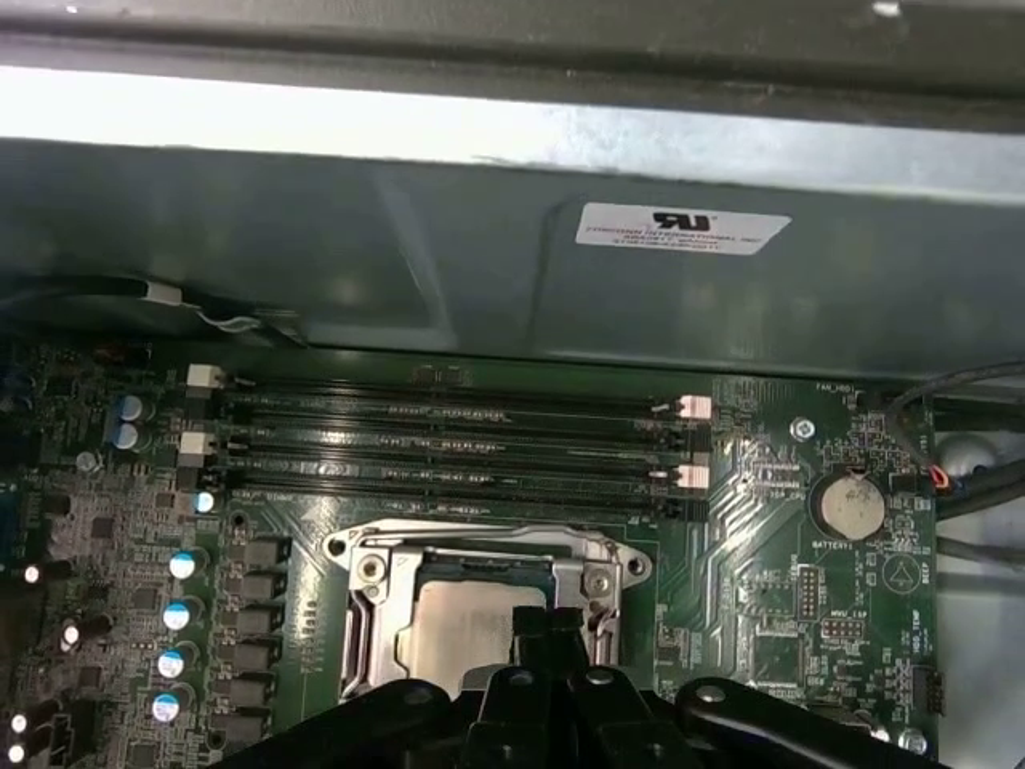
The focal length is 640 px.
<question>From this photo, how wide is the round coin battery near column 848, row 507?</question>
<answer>2.3 cm.</answer>
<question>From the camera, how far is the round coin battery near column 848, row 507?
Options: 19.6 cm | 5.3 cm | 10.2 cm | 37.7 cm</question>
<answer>19.6 cm</answer>
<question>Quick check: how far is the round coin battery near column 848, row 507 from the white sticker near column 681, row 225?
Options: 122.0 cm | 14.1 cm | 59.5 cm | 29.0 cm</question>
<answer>14.1 cm</answer>
